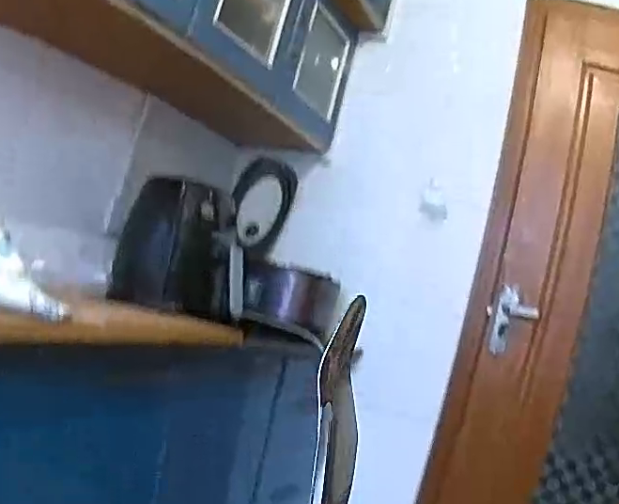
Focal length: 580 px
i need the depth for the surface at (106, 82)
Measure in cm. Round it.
approx. 129 centimeters
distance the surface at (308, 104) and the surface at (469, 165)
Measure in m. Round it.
approx. 0.46 meters
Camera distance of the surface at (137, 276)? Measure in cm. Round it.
approx. 118 centimeters
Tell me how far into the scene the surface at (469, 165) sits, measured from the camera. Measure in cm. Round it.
approx. 155 centimeters
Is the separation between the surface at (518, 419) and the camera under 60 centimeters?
no
